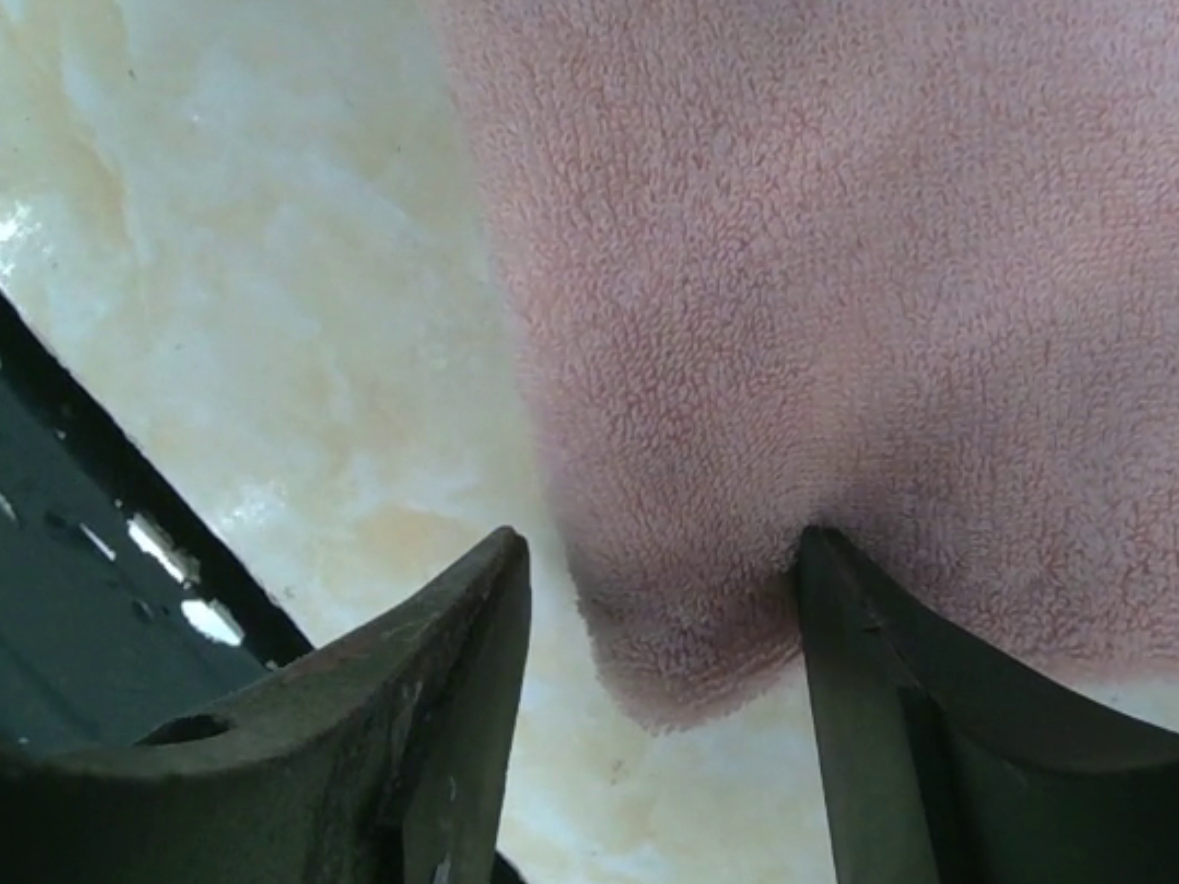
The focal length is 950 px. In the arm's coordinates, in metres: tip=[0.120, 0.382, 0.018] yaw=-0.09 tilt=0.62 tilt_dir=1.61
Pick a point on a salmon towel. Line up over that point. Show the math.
Salmon towel: at (1057, 202)
Where the gripper would land: (669, 545)
Gap right in the image ≈ 0.053 m
Gap up in the image ≈ 0.053 m
Image right, in the arm's axes = (cos(yaw), sin(yaw)) = (cos(-0.09), sin(-0.09)) = (0.996, -0.090)
Image up, in the arm's axes = (-sin(yaw), cos(yaw)) = (0.090, 0.996)
Move = gap right * image right + gap up * image up = 0.053 * (0.996, -0.090) + 0.053 * (0.090, 0.996) = (0.058, 0.048) m
Goal = tip + move = (0.120, 0.382) + (0.058, 0.048) = (0.178, 0.430) m
Length of the move = sqrt(0.058^2 + 0.048^2) = 0.075 m
Lined up before moving (within 0.02 m)? 0.075 >= 0.02, so no
